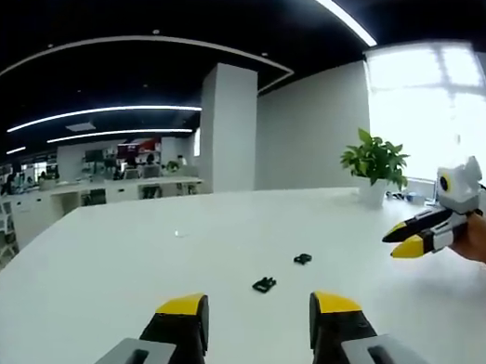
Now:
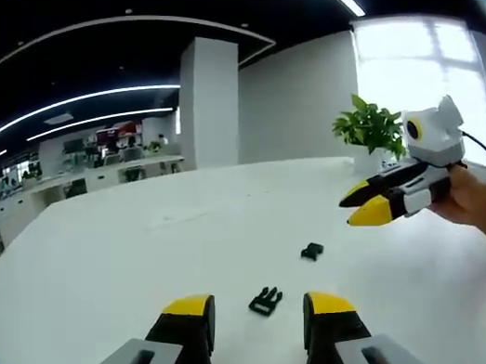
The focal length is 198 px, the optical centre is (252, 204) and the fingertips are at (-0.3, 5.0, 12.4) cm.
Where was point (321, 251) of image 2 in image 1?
[309, 259]
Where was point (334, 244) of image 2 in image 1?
[326, 257]
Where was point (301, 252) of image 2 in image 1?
[294, 259]
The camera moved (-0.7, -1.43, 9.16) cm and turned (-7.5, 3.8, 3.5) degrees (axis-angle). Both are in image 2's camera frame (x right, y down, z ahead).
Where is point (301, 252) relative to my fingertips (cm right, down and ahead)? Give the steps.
In image 1: (294, 259)
Lens distortion: small
Corrected for the turn = (294, 259) rotated by (7.5, -3.8, -3.5) degrees = (282, 229)
Parallax in y = 229 - 252 = -23 px
Pixels from centre = 229 - 204 = 25 px
Depth = (focal length · move down - pixels from centre · move ahead) / parallax = (198 · (-1.43) - 25 · 9.16) / (-23) = (-283.14 - 229) / (-23) = -512.14 / (-23) = 22.3 cm
Right of the camera ≈ 5.7 cm
Down from the camera ≈ 5.6 cm
Offset = (right, down, depth) - fingertips = (5.7, 5.6, 22.3) - (-0.3, 5.0, 12.4) = (6.0, 0.6, 9.9) cm
Between the fingers? no
